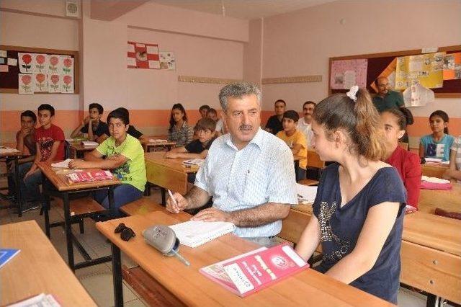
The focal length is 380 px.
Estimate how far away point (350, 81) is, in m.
6.258
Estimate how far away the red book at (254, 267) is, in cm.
112.0
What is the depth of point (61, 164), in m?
3.312
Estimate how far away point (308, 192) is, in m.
2.400
